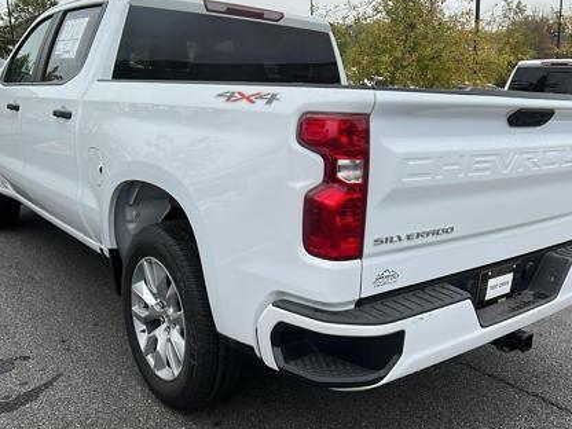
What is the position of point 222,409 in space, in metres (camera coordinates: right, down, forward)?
(-0.30, 0.92, 3.00)

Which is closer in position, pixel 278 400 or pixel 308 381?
pixel 308 381

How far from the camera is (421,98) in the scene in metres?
2.17

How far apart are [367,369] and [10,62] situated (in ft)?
14.1

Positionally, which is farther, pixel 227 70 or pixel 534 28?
pixel 534 28

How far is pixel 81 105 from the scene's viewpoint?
140 inches

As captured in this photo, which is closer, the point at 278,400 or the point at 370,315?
the point at 370,315

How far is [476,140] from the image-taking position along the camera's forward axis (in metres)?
2.41

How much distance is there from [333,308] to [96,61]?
7.57 ft

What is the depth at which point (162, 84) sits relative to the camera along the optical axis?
9.49 ft

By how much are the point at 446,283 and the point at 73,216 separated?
249cm

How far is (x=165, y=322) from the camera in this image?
9.78 ft

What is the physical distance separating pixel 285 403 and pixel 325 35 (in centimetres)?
267

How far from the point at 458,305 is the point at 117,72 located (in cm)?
240

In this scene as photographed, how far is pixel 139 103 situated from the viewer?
9.85 ft

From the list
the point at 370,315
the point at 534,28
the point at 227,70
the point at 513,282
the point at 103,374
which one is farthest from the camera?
the point at 534,28

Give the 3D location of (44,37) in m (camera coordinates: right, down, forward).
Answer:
(-1.73, -1.27, 4.55)

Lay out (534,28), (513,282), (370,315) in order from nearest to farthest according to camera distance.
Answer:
1. (370,315)
2. (513,282)
3. (534,28)

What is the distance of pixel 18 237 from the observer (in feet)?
19.0

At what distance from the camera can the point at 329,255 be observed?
6.88ft

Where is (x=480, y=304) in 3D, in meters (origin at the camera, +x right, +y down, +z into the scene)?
(0.83, 0.39, 2.65)

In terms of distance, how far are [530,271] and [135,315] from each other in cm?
193

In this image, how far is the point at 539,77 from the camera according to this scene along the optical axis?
31.0ft
